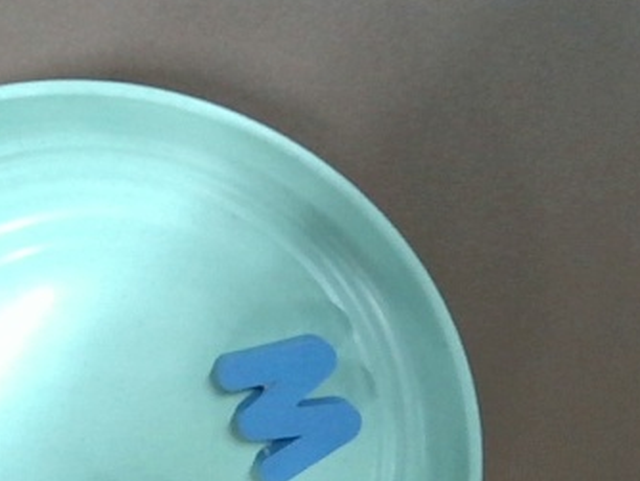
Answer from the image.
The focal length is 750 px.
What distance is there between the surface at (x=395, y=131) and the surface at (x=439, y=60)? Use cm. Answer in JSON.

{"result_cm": 2.1}

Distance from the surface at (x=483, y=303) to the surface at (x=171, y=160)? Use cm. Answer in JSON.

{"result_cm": 9.6}

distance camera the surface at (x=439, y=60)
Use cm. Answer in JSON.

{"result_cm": 20.4}

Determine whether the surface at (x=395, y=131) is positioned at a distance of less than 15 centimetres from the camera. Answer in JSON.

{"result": false}

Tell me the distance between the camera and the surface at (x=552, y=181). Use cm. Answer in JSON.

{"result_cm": 21.3}

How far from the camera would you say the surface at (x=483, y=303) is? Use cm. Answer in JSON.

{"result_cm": 21.4}

